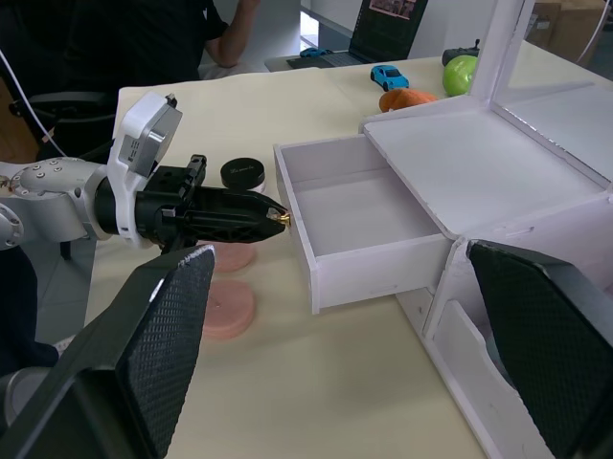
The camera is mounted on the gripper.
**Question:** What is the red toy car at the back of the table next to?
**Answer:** The toy car is blue; it's next to an orange object.

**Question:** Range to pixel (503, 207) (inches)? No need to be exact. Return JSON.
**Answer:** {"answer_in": 10}

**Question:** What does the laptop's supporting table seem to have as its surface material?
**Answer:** The tabletop seems to be a smooth, cream-coloured laminate or similar sheet material.

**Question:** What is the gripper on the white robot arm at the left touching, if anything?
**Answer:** It seems to be touching a small gold-coloured knob on the front of the open drawer.

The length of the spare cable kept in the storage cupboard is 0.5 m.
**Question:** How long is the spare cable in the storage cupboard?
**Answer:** The spare cable is 0.5 m long.

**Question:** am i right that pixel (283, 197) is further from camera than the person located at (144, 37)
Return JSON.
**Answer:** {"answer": false}

